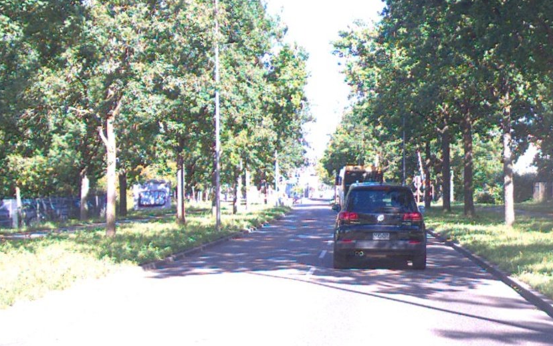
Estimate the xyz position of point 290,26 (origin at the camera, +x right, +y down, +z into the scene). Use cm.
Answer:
(75, -700, 5473)

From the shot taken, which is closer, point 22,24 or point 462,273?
point 462,273

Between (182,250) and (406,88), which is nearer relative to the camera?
(182,250)

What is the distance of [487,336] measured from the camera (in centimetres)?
1143

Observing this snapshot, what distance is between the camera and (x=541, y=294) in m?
15.0

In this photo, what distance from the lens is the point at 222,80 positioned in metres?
42.5

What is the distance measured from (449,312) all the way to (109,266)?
9.57m

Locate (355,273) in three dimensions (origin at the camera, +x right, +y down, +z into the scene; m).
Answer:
(1.46, 1.78, 20.02)

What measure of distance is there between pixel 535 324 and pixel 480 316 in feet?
3.13

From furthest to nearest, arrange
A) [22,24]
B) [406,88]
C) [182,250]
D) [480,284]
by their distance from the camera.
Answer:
[406,88] → [182,250] → [22,24] → [480,284]

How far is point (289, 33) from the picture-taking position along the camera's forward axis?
54.8 metres

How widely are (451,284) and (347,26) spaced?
1278 inches

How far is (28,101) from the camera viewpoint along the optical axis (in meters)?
34.6

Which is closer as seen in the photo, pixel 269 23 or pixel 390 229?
pixel 390 229

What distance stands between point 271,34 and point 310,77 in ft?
34.2

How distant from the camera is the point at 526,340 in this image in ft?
36.5

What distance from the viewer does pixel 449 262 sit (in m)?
23.5

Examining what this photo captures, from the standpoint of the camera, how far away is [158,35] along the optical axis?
34827 millimetres

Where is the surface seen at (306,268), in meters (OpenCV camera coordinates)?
(0.61, 1.81, 21.74)

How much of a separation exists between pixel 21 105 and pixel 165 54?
15.3ft

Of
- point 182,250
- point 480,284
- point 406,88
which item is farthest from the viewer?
point 406,88

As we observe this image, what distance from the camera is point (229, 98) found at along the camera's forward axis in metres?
41.6

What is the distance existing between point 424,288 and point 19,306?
6.11 meters
